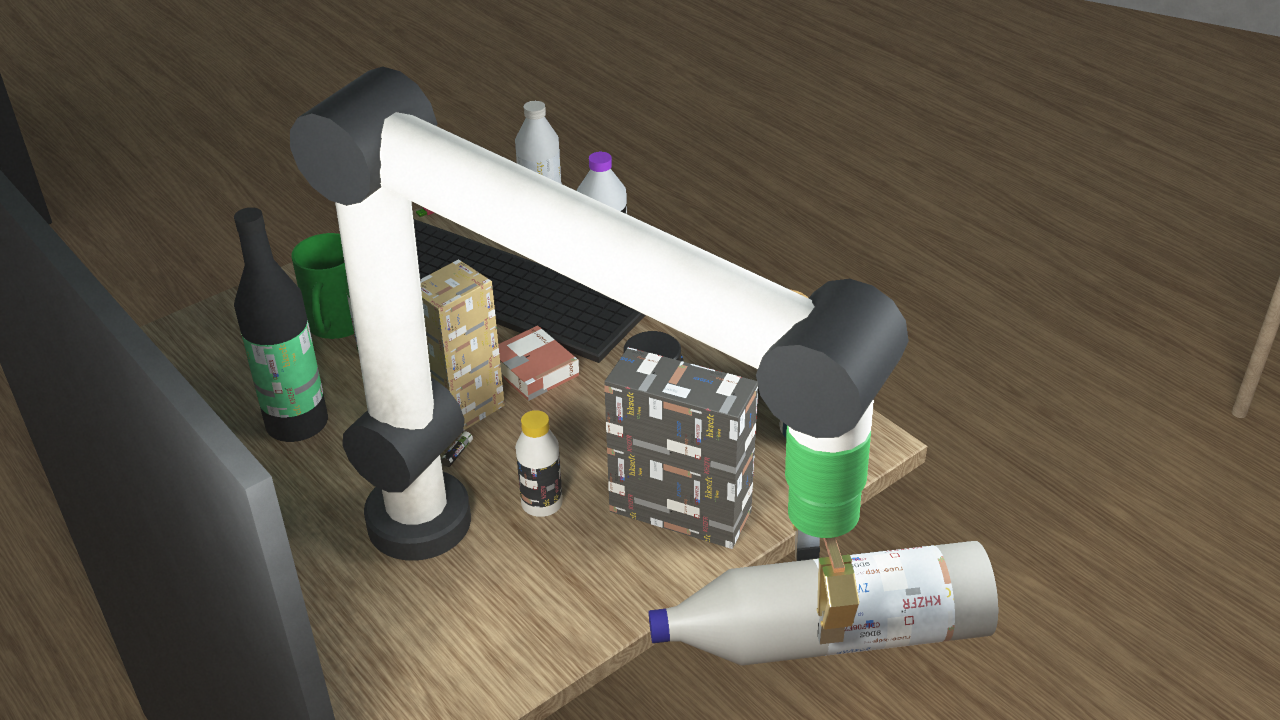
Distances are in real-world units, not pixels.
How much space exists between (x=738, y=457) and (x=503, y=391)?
1.322ft

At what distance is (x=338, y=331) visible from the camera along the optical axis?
1.783 metres

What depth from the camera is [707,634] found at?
1.222 metres

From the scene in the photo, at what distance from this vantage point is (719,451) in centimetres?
141.0

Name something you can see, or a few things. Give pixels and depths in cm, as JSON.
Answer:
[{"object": "bottle", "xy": [538, 466], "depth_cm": 148.7}]

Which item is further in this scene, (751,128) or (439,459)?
(751,128)

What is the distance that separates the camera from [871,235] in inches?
126.00

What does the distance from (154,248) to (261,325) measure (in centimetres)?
183.8

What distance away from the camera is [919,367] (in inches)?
111.37

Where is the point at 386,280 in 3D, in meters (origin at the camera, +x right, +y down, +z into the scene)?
(-0.236, -0.074, 1.268)

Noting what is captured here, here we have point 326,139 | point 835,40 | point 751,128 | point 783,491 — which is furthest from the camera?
point 835,40

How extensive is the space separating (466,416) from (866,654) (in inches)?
37.56

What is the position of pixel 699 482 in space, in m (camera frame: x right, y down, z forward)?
(0.063, 0.131, 1.450)

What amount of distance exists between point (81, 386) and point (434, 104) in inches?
99.07

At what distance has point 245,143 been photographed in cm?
356.5

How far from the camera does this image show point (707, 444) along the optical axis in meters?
1.411

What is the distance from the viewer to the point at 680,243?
1.101 metres

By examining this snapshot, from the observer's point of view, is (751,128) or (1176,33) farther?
(1176,33)
